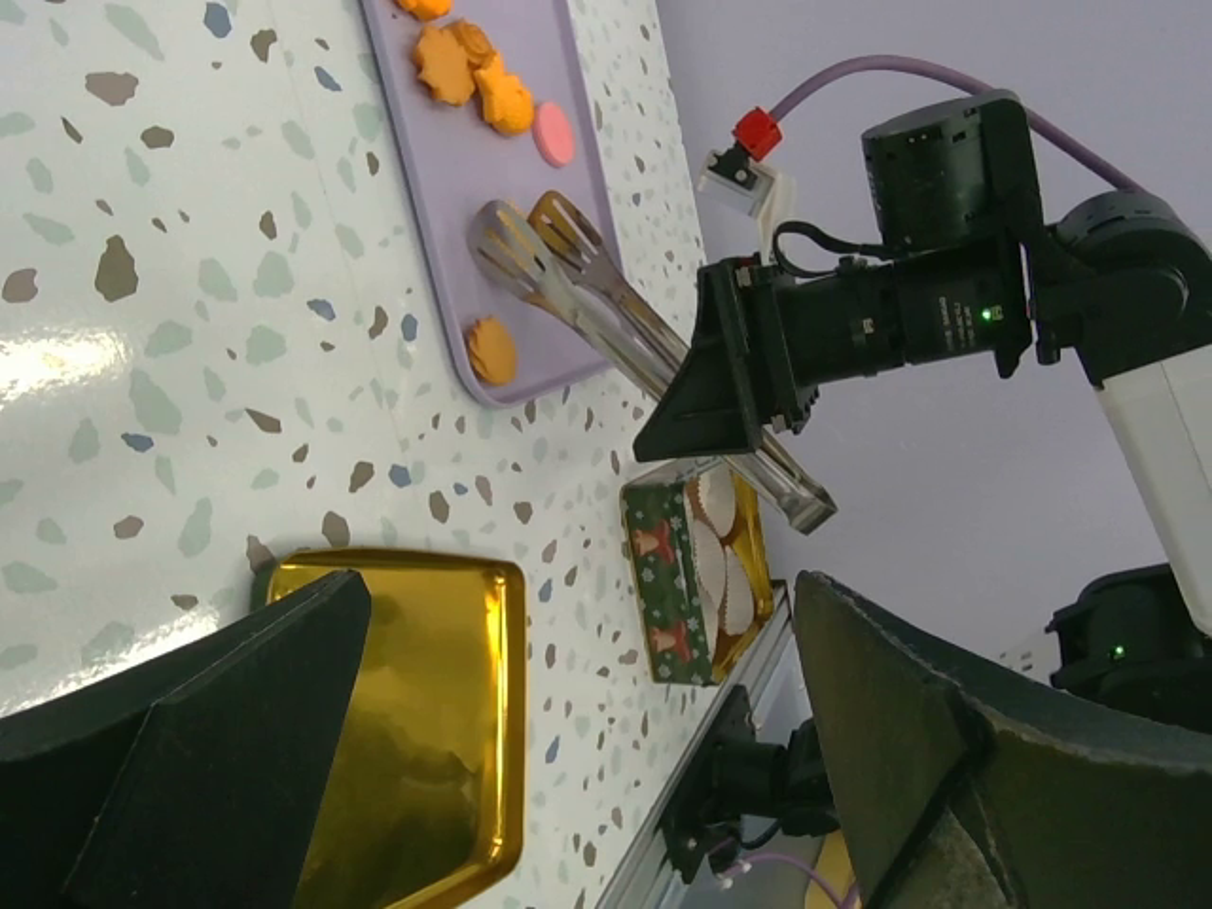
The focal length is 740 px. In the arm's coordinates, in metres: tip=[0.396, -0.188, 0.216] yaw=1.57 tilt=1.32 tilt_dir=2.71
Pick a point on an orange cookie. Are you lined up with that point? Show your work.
Orange cookie: pixel (440, 57)
Going straight down, the gripper lands at: (81, 601)
Gap right in the image ≈ 0.127 m
Gap up in the image ≈ 0.309 m
Image right, in the arm's axes = (cos(yaw), sin(yaw)) = (cos(1.57), sin(1.57)) = (0.001, 1.000)
Image up, in the arm's axes = (-sin(yaw), cos(yaw)) = (-1.000, 0.001)
Move = gap right × image right + gap up × image up = 0.127 × (0.001, 1.000) + 0.309 × (-1.000, 0.001) = (-0.309, 0.127) m
Goal = tip + move = (0.396, -0.188) + (-0.309, 0.127) = (0.087, -0.061) m
Length of the move = √((-0.309)² + 0.127²) = 0.334 m
Lined up (within 0.02 m)? 0.334 ≥ 0.02, so no
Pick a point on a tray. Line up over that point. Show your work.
Tray: pixel (419, 828)
Going straight down, the gripper lands at: (81, 601)
Gap right in the image ≈ 0.171 m
Gap up in the image ≈ -0.107 m
Image right, in the arm's axes = (cos(yaw), sin(yaw)) = (cos(1.57), sin(1.57)) = (0.001, 1.000)
Image up, in the arm's axes = (-sin(yaw), cos(yaw)) = (-1.000, 0.001)
Move = gap right × image right + gap up × image up = 0.171 × (0.001, 1.000) + (-0.107) × (-1.000, 0.001) = (0.107, 0.171) m
Goal = tip + move = (0.396, -0.188) + (0.107, 0.171) = (0.503, -0.017) m
Length of the move = √(0.107² + 0.171²) = 0.202 m
Lined up to begin with (within 0.02 m)? 0.202 ≥ 0.02, so no
